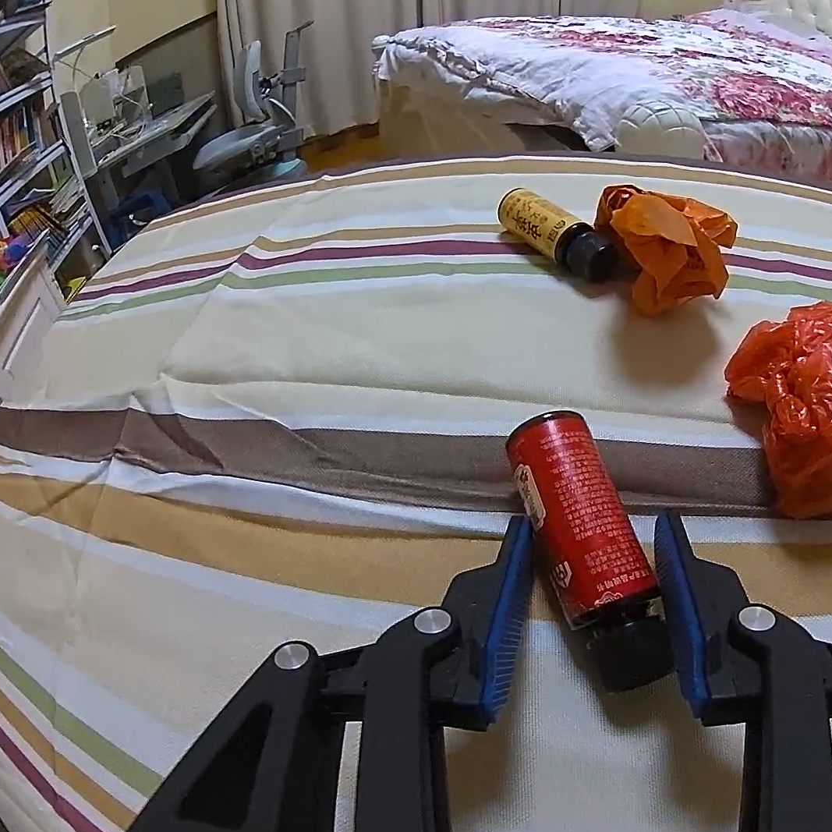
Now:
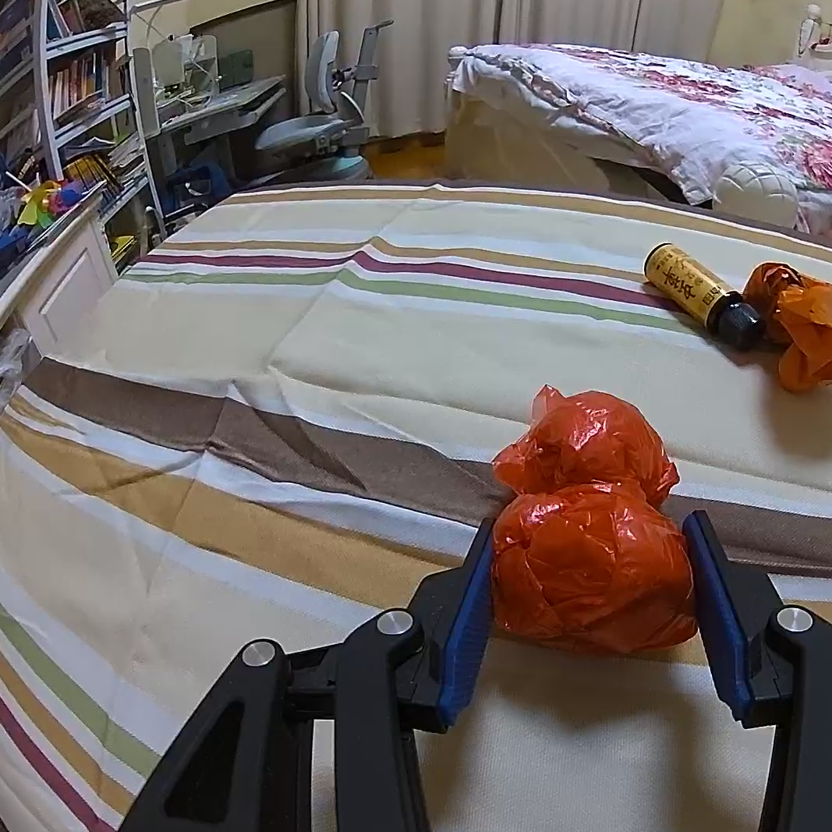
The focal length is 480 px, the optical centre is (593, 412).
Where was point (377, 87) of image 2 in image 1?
[306, 88]
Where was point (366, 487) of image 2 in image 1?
[224, 466]
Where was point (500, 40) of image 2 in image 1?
[424, 24]
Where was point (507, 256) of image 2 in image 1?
[375, 230]
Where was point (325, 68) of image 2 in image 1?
[251, 78]
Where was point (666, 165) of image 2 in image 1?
[568, 118]
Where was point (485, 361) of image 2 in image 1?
[334, 334]
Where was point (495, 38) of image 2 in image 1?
[419, 22]
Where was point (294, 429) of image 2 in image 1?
[175, 425]
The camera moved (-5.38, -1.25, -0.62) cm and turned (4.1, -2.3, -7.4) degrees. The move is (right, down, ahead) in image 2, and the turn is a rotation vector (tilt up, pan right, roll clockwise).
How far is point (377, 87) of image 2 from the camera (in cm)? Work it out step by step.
Same point in image 1: (306, 88)
Lens distortion: too large to triangulate
Depth ≈ 189.7 cm
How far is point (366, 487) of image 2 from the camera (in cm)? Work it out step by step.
Same point in image 1: (224, 466)
Lens distortion: too large to triangulate
Depth ≈ 14.4 cm
